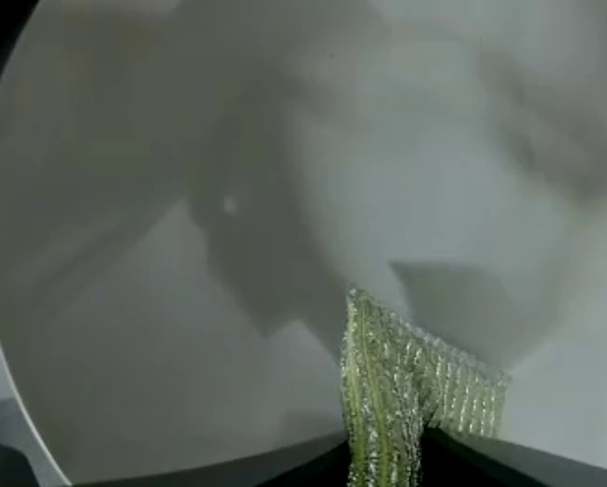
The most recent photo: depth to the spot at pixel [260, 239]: 13.3 cm
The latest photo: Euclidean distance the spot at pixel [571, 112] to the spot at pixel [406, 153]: 8.7 cm
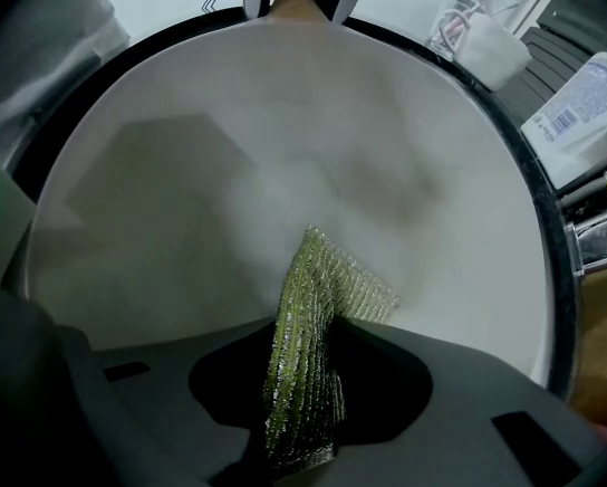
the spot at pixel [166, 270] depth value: 11.4 cm
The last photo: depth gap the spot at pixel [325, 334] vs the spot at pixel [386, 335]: 2.9 cm
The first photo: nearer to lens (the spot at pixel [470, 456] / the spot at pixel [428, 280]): the spot at pixel [470, 456]
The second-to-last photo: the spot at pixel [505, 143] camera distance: 10.4 cm
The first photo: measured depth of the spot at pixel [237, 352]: 13.0 cm
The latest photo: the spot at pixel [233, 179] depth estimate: 12.5 cm
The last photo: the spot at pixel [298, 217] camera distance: 13.0 cm
